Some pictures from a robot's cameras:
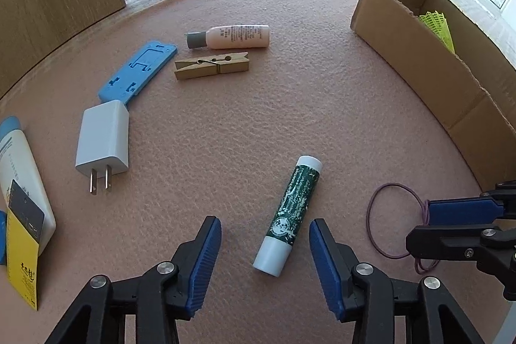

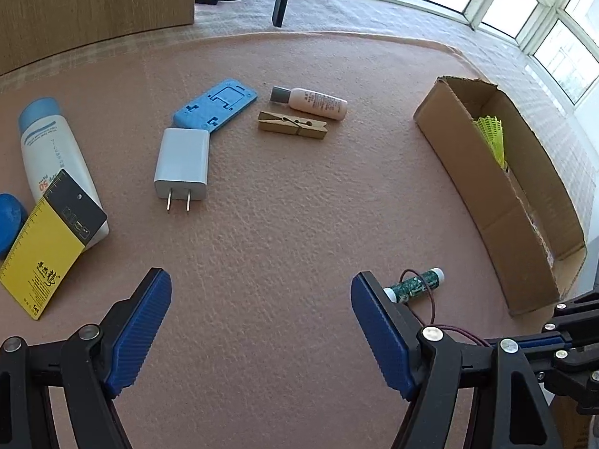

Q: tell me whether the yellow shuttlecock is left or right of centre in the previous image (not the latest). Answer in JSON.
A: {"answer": "right"}
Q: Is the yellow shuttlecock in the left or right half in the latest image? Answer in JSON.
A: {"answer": "right"}
